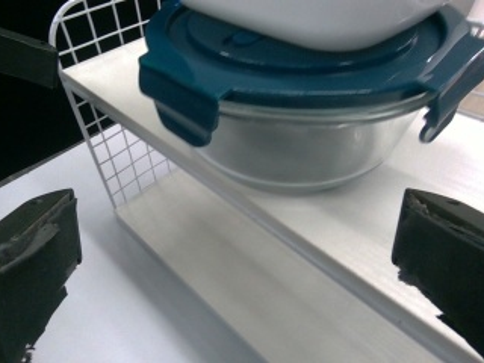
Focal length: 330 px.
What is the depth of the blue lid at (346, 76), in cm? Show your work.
True size ≈ 13.7 cm
Opposite edges: (139, 73), (481, 79)
Apparent size = √((481 − 139)² + (79 − 73)²) = 342 px
Depth = focal length × true size ÷ apparent size = 330 × 13.7 ÷ 342 = 13.2 cm
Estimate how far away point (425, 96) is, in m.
0.113
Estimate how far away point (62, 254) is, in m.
0.073
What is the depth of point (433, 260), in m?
0.077
